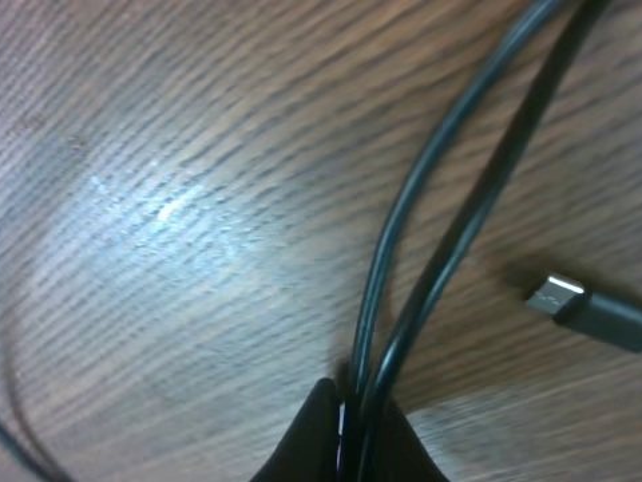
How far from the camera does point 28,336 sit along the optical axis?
122 mm

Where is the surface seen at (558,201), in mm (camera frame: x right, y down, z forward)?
(41, -7, 72)

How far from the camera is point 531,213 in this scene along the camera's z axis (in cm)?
7.4

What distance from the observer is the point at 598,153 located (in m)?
0.068

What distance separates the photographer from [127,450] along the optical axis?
4.95 inches

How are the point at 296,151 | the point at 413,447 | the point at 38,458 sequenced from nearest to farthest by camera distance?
the point at 413,447 < the point at 296,151 < the point at 38,458

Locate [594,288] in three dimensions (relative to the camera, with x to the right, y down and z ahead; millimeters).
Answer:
(49, 8, 73)

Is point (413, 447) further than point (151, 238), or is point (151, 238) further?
point (151, 238)

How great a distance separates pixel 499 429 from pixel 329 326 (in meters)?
0.042

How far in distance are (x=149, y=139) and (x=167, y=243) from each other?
0.022 meters

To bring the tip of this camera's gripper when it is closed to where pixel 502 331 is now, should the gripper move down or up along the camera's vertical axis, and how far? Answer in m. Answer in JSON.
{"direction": "up", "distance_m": 0.017}

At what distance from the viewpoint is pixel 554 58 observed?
6.5 centimetres

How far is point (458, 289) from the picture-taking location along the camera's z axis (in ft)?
0.269

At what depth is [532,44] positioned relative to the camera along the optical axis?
0.066m

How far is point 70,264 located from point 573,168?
0.366ft

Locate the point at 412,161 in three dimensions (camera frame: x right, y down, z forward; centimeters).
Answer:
(1.7, -1.4, 7.7)

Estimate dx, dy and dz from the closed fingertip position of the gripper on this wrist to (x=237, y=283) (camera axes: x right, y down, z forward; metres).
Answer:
(-0.025, -0.025, 0.002)

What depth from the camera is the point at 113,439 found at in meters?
0.126

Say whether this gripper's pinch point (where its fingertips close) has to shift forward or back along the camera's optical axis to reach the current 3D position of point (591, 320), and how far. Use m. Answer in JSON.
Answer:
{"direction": "back", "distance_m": 0.022}

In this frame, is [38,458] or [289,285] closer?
[289,285]

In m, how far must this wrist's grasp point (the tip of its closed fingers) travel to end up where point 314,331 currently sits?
0.017

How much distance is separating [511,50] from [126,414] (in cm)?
12.6

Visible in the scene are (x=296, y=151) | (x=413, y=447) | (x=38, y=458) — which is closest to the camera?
(x=413, y=447)

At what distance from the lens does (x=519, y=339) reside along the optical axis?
0.267 feet

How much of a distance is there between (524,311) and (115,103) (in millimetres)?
91

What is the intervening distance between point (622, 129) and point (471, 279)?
0.116ft

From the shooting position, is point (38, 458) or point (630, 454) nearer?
point (630, 454)
